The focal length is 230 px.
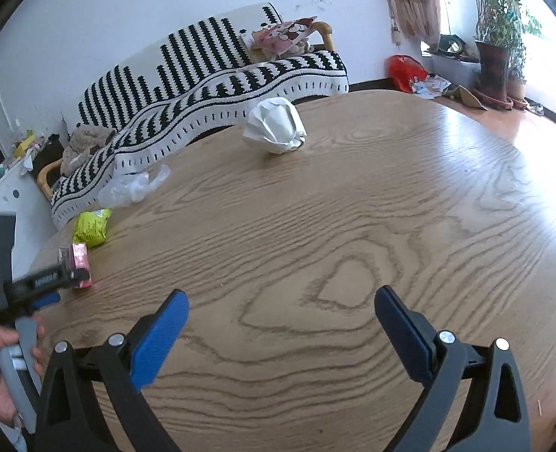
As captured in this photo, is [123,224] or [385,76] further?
[385,76]

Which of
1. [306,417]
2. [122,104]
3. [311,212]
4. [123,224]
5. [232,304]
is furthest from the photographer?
[122,104]

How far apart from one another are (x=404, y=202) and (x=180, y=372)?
219 millimetres

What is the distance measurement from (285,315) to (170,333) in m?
0.07

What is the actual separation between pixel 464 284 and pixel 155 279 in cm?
25.4

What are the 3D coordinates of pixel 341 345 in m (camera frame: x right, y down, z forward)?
(0.037, 0.069, 0.116)

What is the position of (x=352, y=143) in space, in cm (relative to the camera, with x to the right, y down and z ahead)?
(9.1, -10.1, 25.8)

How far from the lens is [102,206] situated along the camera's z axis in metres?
0.32

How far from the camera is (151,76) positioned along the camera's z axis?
3.336ft

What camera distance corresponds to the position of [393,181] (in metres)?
0.19

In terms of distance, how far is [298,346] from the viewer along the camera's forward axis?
123 millimetres

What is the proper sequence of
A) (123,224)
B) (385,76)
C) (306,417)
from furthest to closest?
(385,76) > (123,224) > (306,417)

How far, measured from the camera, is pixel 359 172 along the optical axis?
21.6 cm

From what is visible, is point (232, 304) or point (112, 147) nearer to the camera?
point (232, 304)

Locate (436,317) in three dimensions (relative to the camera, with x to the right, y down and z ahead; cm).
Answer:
(9.5, 5.5, 10.6)

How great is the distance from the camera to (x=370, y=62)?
1496mm

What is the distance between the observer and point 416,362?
0.06 metres

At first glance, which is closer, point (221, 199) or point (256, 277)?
point (256, 277)

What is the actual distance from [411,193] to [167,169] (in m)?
0.34

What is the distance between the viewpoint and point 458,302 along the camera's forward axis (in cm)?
10.6

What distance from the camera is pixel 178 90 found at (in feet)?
3.57

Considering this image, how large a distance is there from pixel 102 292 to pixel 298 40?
1197 millimetres

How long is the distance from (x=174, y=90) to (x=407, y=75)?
6.017 feet
